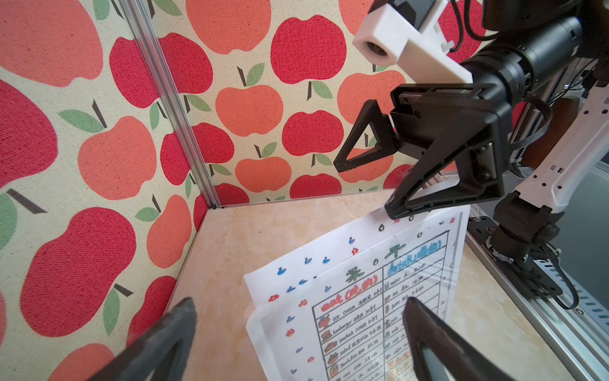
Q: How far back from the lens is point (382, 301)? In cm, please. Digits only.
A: 21.4
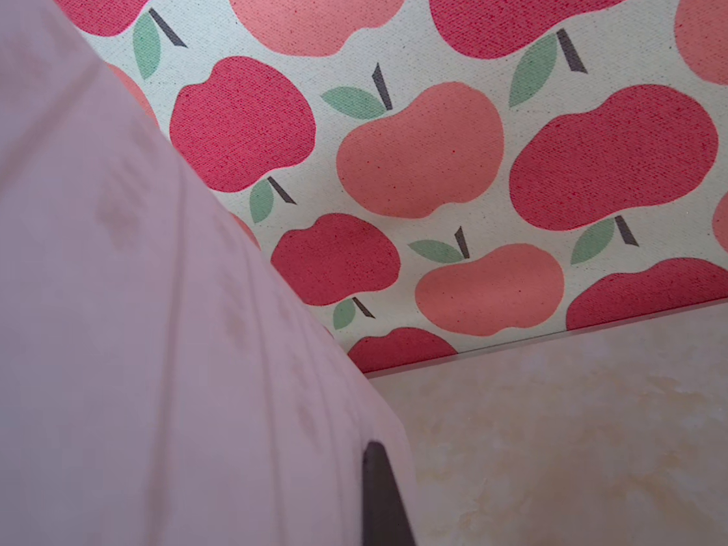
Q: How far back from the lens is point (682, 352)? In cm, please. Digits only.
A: 47.4
